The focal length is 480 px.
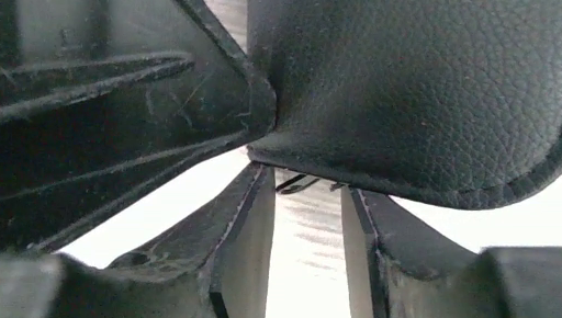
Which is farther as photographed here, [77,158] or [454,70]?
[454,70]

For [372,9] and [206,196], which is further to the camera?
[206,196]

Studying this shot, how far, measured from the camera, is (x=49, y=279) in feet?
0.13

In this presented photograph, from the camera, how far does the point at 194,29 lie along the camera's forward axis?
9.8 centimetres

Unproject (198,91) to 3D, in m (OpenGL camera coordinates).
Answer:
(-0.018, 0.015, -0.104)

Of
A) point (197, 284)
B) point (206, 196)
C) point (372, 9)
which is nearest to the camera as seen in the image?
point (197, 284)

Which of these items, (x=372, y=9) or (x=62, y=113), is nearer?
(x=62, y=113)

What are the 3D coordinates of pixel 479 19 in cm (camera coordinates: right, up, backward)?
(4.6, 3.3, -10.5)

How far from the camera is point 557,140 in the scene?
0.10m

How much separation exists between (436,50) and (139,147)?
0.233ft

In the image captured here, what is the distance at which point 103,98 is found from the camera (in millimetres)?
84

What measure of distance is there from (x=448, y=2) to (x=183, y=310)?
3.52 inches

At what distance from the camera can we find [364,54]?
12.1 cm

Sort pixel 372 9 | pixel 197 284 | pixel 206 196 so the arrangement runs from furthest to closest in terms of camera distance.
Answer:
pixel 206 196 > pixel 372 9 > pixel 197 284

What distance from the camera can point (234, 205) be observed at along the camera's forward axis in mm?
108

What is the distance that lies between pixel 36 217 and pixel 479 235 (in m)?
0.12

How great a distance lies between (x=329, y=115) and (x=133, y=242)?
0.09 m

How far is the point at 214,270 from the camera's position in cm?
8.3

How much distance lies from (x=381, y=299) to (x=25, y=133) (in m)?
0.06

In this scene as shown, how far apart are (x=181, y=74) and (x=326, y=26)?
0.157 ft

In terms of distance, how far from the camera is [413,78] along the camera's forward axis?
115 mm

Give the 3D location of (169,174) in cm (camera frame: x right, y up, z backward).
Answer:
(-2.3, -0.3, -10.1)

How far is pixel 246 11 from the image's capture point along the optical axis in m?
0.15
